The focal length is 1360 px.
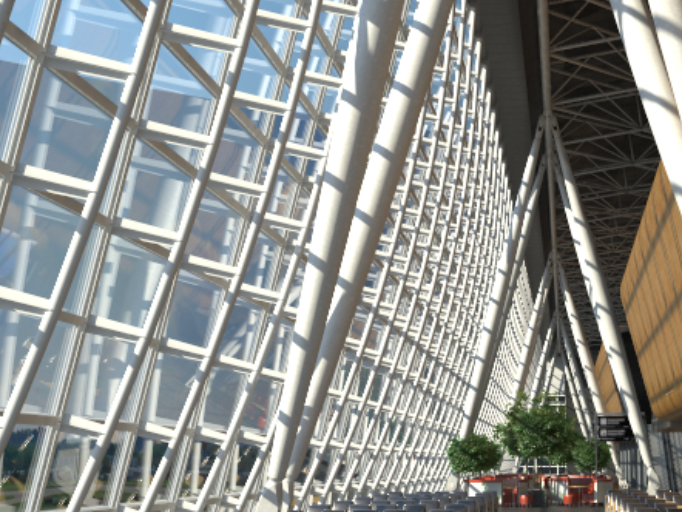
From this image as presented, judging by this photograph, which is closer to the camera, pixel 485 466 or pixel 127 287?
pixel 127 287

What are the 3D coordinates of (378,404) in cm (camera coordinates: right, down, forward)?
(93, 368, 3338)

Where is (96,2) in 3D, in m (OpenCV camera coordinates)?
(-2.38, -2.47, 13.77)

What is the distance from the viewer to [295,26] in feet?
59.3

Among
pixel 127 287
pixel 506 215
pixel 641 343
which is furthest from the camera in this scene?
pixel 506 215

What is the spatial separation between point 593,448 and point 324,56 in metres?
39.8

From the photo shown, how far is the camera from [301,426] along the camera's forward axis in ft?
67.2

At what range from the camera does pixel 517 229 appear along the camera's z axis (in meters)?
50.5

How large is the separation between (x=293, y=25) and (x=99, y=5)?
181 inches

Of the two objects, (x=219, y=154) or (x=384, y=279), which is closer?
(x=219, y=154)

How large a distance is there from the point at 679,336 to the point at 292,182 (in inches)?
507

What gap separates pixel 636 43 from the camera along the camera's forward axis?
21.8m

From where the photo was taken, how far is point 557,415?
167 feet

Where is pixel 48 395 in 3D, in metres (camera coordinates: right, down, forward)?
(-3.12, 1.50, 14.70)

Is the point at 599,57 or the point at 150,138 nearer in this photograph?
the point at 150,138

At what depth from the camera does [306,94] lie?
2264 centimetres

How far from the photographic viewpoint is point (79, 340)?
15087 millimetres

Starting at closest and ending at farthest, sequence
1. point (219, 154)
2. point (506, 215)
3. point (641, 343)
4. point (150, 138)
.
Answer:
point (150, 138)
point (219, 154)
point (641, 343)
point (506, 215)

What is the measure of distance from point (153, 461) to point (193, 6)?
20.7 feet

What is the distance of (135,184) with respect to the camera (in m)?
15.9

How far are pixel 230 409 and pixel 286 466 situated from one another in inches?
125

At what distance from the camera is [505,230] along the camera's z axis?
60765 mm

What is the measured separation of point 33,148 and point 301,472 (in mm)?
17578
